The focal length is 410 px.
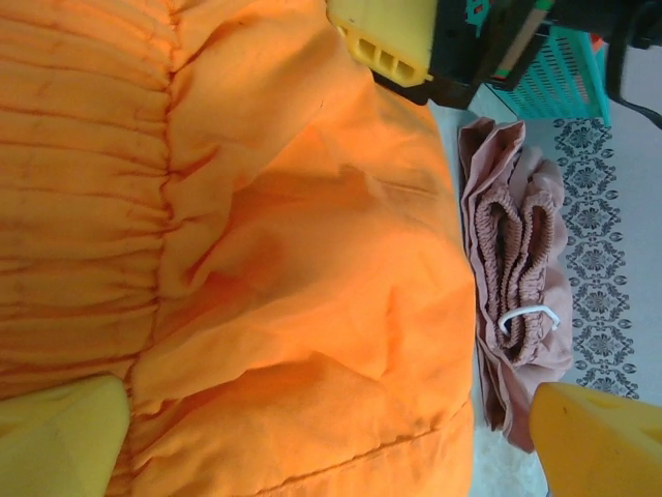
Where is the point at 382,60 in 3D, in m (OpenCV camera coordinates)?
(0.030, -0.099, 0.209)

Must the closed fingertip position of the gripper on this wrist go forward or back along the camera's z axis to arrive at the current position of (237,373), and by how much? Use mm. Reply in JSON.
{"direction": "forward", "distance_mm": 34}

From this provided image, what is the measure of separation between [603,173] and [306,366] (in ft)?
1.969

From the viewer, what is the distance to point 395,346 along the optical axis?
0.169 metres

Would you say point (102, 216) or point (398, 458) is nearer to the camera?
point (102, 216)

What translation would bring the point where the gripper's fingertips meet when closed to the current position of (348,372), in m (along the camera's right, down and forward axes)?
(0.008, 0.012, 0.062)

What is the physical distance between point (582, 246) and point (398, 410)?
0.539 meters

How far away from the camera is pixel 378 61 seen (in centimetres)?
20.8

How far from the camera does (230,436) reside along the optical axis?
123 mm

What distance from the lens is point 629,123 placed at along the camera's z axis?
55.2 centimetres

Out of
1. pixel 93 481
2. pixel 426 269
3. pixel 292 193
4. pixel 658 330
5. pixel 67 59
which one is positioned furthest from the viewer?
pixel 658 330

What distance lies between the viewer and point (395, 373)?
16.9cm

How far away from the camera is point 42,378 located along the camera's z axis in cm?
10.0

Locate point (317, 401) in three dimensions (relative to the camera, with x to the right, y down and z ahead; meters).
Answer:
(-0.002, 0.052, 0.143)

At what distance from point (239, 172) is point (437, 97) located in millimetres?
124

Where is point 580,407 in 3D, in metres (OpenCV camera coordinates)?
(0.049, 0.030, 0.077)

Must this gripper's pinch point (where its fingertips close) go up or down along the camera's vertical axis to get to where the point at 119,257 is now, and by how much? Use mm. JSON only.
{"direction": "up", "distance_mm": 33}

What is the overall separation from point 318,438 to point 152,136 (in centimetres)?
11.4

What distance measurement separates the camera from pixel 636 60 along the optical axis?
1.798ft

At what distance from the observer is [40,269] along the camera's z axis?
0.102 metres

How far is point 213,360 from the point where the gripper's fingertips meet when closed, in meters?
0.045

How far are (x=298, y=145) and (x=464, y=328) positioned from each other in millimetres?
119

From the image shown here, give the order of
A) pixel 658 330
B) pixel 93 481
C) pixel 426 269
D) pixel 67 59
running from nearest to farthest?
pixel 93 481 → pixel 67 59 → pixel 426 269 → pixel 658 330

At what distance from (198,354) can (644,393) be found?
0.637 meters

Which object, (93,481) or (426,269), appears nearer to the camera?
(93,481)

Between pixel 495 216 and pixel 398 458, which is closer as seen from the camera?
pixel 398 458

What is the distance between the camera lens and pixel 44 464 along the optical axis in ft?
0.227
